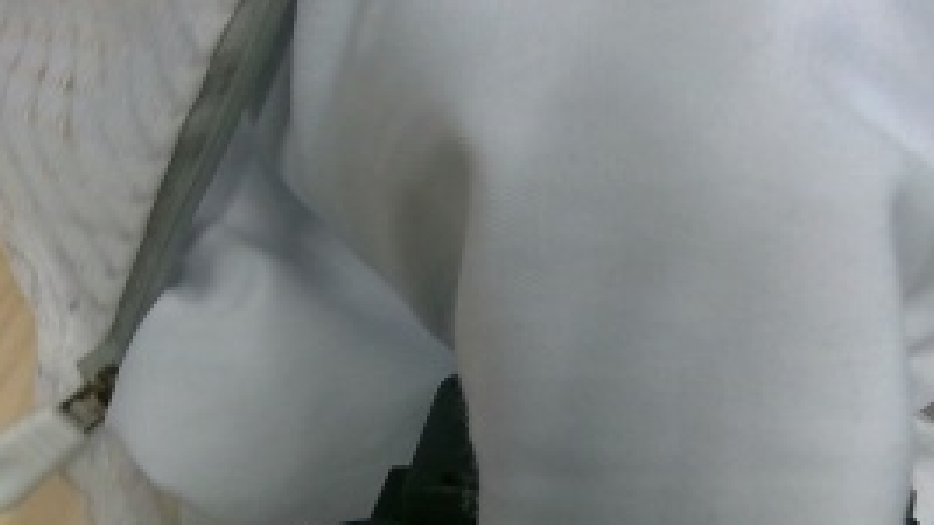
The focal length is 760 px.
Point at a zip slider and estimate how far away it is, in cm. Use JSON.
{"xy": [1, 470], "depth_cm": 13.7}
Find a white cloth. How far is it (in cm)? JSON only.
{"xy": [673, 187], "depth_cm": 6.0}
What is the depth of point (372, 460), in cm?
13.2
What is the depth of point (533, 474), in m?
0.065
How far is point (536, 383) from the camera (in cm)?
6.4
